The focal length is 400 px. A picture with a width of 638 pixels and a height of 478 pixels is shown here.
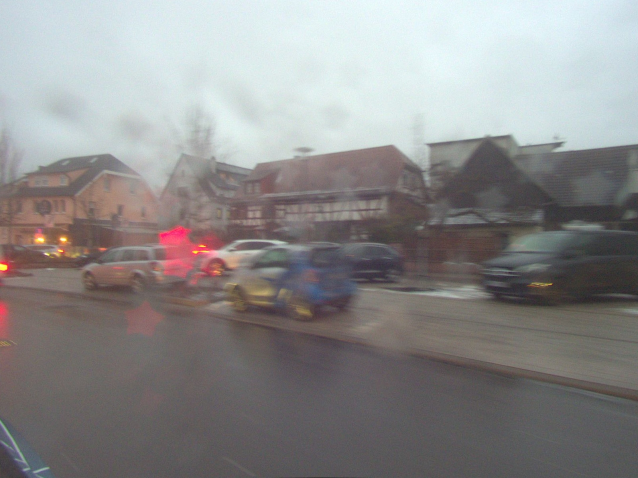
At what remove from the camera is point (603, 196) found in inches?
1208

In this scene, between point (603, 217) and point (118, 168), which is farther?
point (118, 168)

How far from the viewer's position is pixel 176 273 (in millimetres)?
12543

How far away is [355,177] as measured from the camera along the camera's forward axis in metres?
35.4

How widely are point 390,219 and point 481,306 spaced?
18336 mm

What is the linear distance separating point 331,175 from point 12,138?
23.8m

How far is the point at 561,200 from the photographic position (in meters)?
32.0

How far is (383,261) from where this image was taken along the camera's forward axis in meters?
15.3

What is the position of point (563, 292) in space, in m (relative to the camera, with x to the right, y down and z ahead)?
(5.69, 1.21, 9.19)

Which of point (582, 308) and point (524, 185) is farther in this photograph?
point (524, 185)

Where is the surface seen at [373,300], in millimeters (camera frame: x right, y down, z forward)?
(1395, 1508, 10079)

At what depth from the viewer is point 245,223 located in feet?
135

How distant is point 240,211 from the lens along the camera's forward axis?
4185 cm

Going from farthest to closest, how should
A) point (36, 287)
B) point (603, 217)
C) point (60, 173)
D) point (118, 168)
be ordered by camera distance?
1. point (118, 168)
2. point (60, 173)
3. point (603, 217)
4. point (36, 287)

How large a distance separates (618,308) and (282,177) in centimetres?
3543

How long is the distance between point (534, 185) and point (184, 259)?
23586 millimetres

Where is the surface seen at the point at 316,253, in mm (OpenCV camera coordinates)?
(-41, 280, 8088)

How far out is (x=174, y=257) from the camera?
12494 millimetres

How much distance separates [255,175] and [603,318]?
38.3 meters

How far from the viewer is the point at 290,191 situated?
38372 millimetres

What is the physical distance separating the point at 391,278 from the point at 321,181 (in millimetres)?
23218

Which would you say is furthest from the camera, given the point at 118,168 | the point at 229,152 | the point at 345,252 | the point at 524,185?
the point at 118,168

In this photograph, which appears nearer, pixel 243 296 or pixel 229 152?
pixel 243 296
